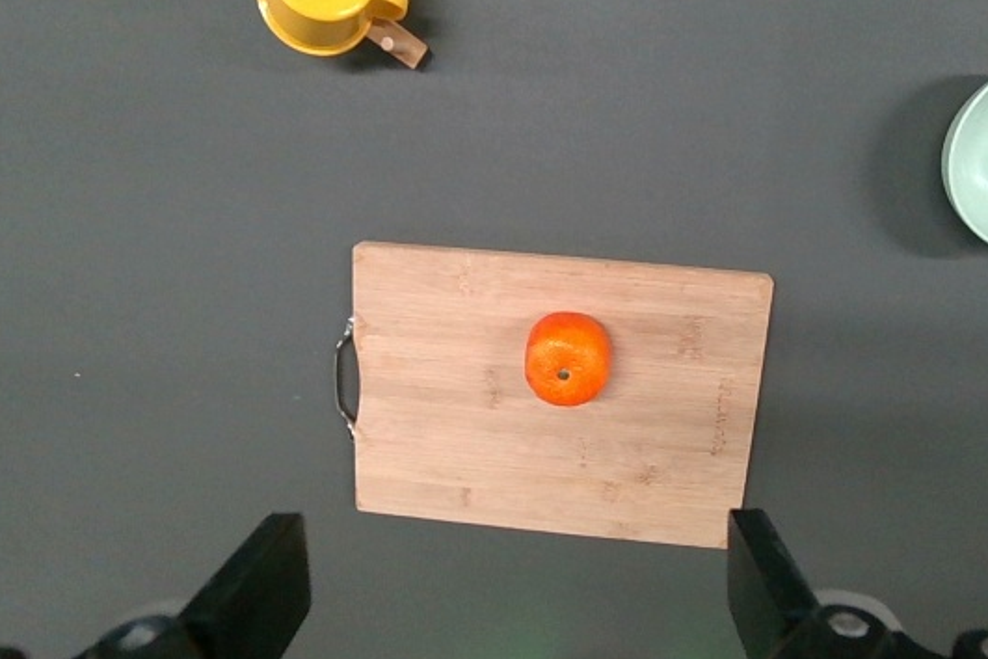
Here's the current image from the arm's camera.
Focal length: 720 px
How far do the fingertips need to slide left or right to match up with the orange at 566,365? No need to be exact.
Right by 1 cm
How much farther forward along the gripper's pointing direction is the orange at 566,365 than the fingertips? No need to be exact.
36 cm
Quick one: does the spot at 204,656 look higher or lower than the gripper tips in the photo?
Lower
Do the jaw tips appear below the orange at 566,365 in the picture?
Yes
